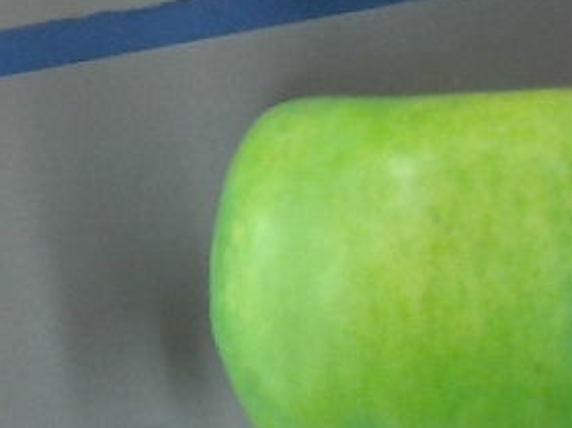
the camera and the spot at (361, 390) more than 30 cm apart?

No.

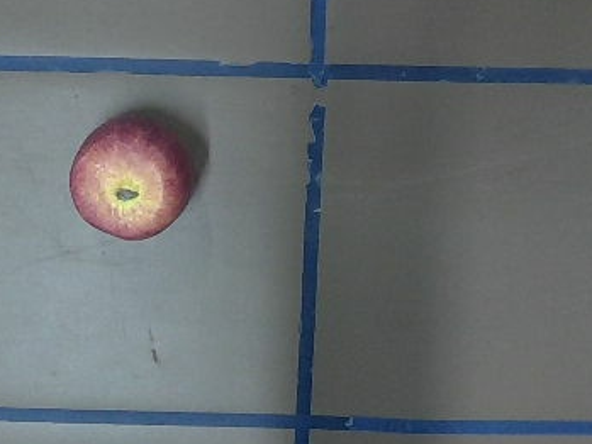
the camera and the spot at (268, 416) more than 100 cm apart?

No.

